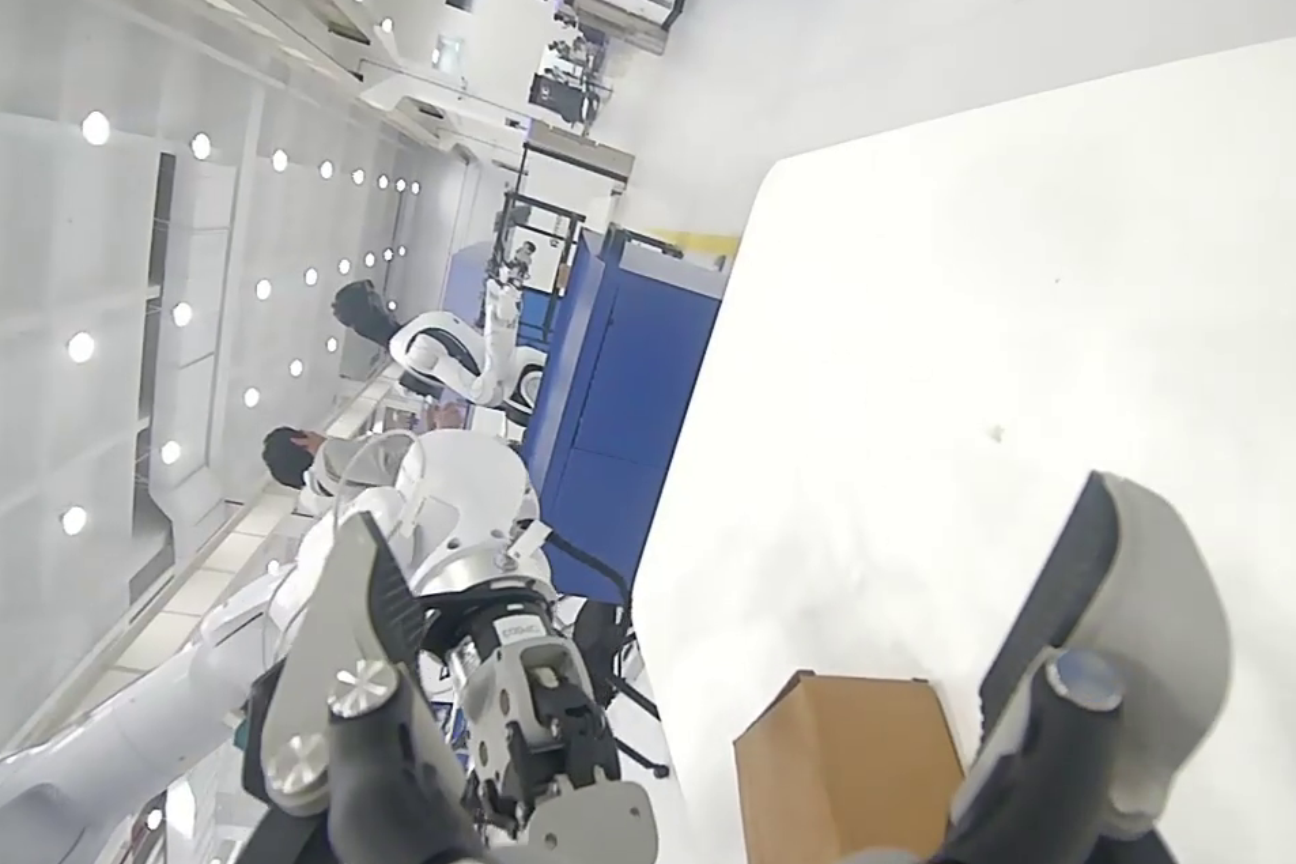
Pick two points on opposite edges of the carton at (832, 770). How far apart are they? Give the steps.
Physical span ≈ 11.2 cm
Endpoints: (737, 793), (954, 742)
Apparent span = √((954 − 737)² + (793 − 742)²) = 223 px
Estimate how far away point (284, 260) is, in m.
5.727
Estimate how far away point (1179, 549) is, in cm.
8.3
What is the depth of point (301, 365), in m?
6.003
